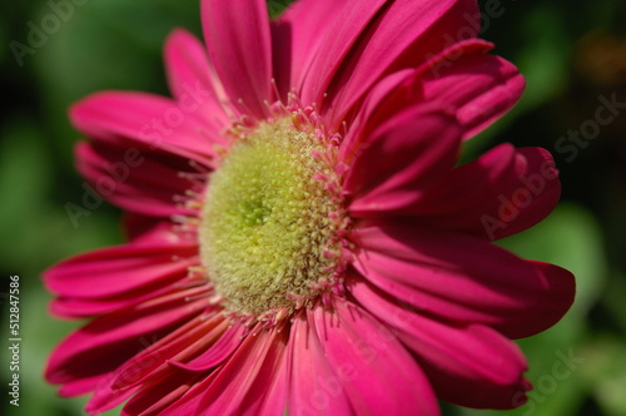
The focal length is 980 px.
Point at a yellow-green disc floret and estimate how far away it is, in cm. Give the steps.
Pixel: (268, 219)
Edge pixels: (253, 312), (283, 122)
Apparent size = sqrt((283 - 253)^2 + (312 - 122)^2) = 192 px
True size: about 2.7 cm
Distance = focal length * true size / apparent size = 980 * 2.7 / 192 = 13.8 cm
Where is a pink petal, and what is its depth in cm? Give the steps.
Pixel: (461, 278)
Edge pixels: (353, 241), (566, 308)
Apparent size = sqrt((566 - 353)^2 + (308 - 241)^2) = 223 px
True size: about 2.6 cm
Distance = focal length * true size / apparent size = 980 * 2.6 / 223 = 11.4 cm
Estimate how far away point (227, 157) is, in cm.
15.0
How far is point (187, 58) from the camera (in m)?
0.161
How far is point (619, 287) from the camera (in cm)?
16.4
